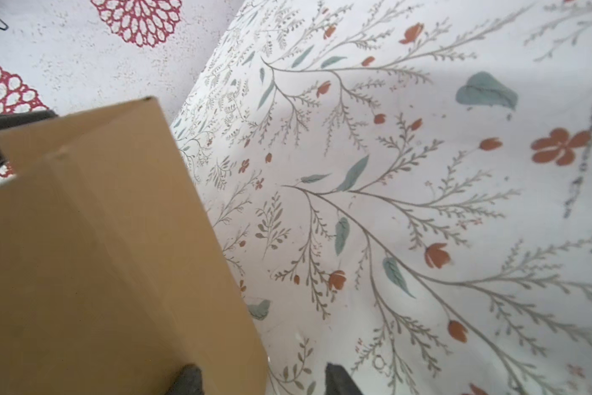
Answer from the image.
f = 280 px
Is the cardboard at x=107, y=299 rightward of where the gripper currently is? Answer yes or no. No
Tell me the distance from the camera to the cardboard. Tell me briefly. Roughly 7.3 centimetres.
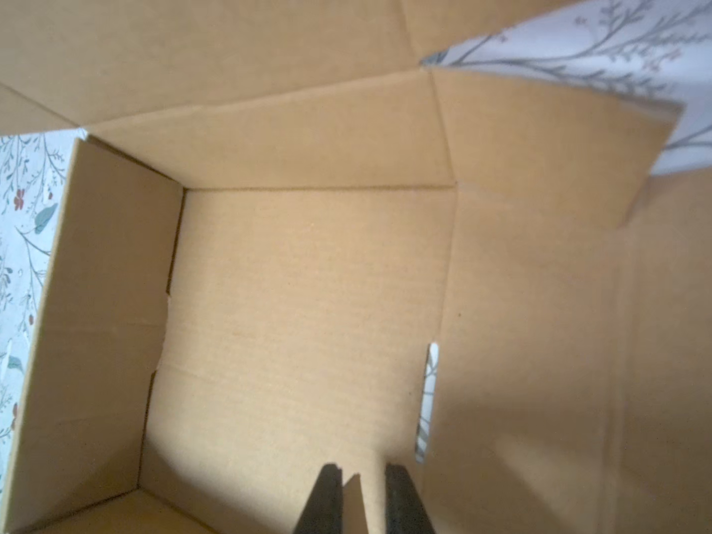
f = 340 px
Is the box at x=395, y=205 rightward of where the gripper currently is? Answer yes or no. Yes
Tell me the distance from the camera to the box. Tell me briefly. Roughly 12.5 centimetres.
